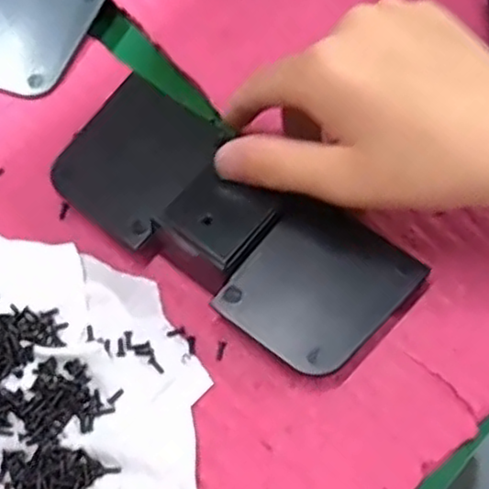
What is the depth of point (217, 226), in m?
0.293
